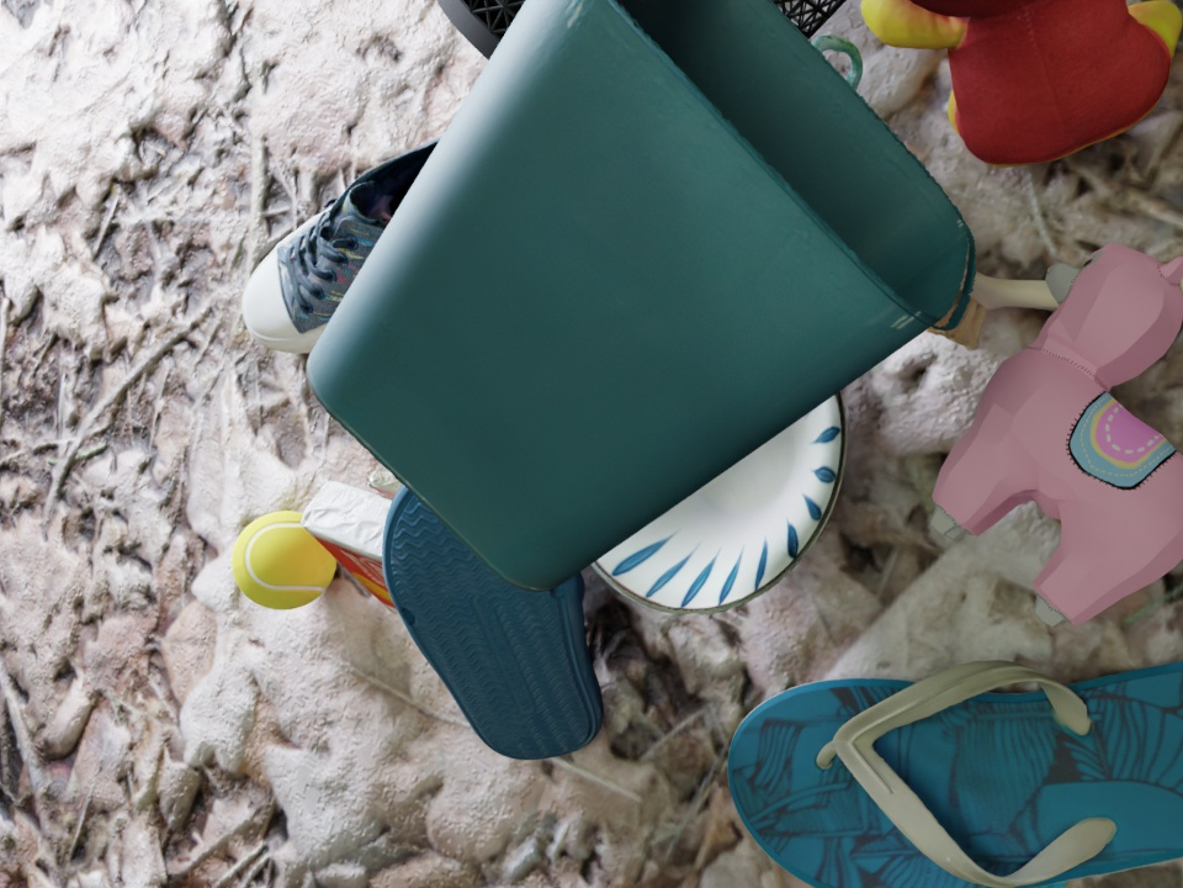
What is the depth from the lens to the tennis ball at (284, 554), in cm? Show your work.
Opposite edges: (230, 563), (337, 563)
Actual size across the line of sight ≈ 7.1 cm
Apparent size = 337 - 230 = 107 px
Focal length ≈ 1130 px
Depth = focal length * actual size / apparent size = 1130 * 7.1 / 107 = 75.0 cm
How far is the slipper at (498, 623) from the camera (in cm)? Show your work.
Opposite edges: (403, 486), (580, 748)
Actual size across the line of sight ≈ 17.9 cm
Apparent size = sqrt((580 - 403)^2 + (748 - 486)^2) = 316 px
Depth = focal length * actual size / apparent size = 1130 * 17.9 / 316 = 64.0 cm
